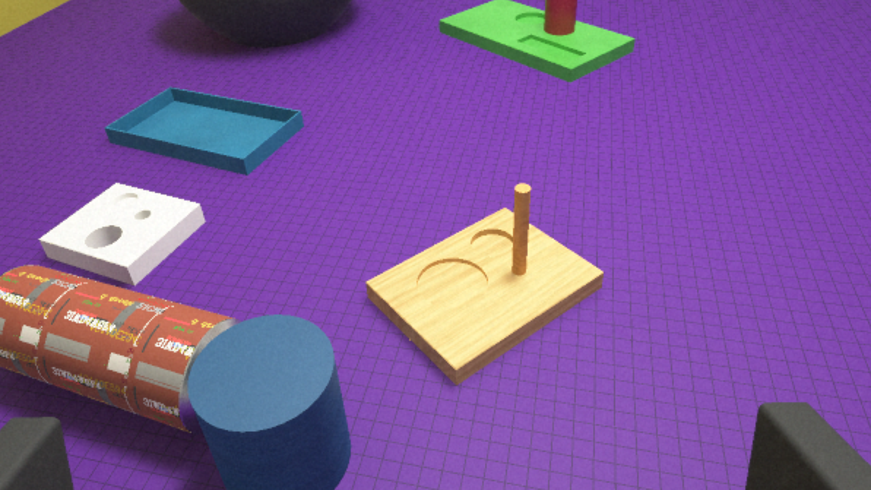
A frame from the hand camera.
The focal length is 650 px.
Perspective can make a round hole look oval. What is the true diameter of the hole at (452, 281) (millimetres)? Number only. 40
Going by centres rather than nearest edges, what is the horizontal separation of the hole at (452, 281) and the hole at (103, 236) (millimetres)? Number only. 224
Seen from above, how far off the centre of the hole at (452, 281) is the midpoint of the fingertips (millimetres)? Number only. 209
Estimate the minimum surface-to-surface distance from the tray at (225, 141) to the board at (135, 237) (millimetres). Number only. 57
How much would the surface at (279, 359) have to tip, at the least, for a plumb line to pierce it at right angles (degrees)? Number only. 0
